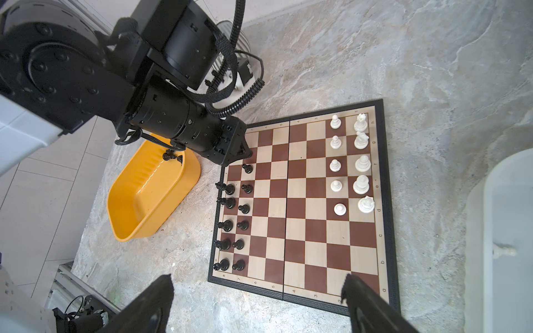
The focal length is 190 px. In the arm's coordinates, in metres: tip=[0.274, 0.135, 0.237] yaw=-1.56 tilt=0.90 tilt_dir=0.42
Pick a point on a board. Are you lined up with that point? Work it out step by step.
Board: pixel (306, 245)
Spot straight below the gripper: (318, 261)
Offset right in the picture ≈ -0.015 m
Offset up in the picture ≈ 0.021 m
Picture right, in the arm's axes = (cos(yaw), sin(yaw)) = (cos(-1.56), sin(-1.56)) = (0.011, -1.000)
Picture up, in the arm's axes = (-sin(yaw), cos(yaw)) = (1.000, 0.011)
Move = offset right · picture right + offset up · picture up = -0.015 · (0.011, -1.000) + 0.021 · (1.000, 0.011) = (0.021, 0.015) m
Target = tip + move = (0.274, 0.135) + (0.021, 0.015) = (0.295, 0.150) m
Distance to move = √(0.021² + 0.015²) = 0.026 m
Lined up (within 0.02 m)? 0.026 ≥ 0.02, so no
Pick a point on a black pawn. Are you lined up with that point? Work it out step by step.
Black pawn: pixel (239, 265)
Spot straight below the gripper: (318, 261)
Offset right in the picture ≈ -0.127 m
Offset up in the picture ≈ -0.007 m
Picture right, in the arm's axes = (cos(yaw), sin(yaw)) = (cos(-1.56), sin(-1.56)) = (0.011, -1.000)
Picture up, in the arm's axes = (-sin(yaw), cos(yaw)) = (1.000, 0.011)
Move = offset right · picture right + offset up · picture up = -0.127 · (0.011, -1.000) + (-0.007) · (1.000, 0.011) = (-0.008, 0.127) m
Target = tip + move = (0.274, 0.135) + (-0.008, 0.127) = (0.266, 0.262) m
Distance to move = √((-0.008)² + 0.127²) = 0.127 m
Lined up (within 0.02 m)? 0.127 ≥ 0.02, so no
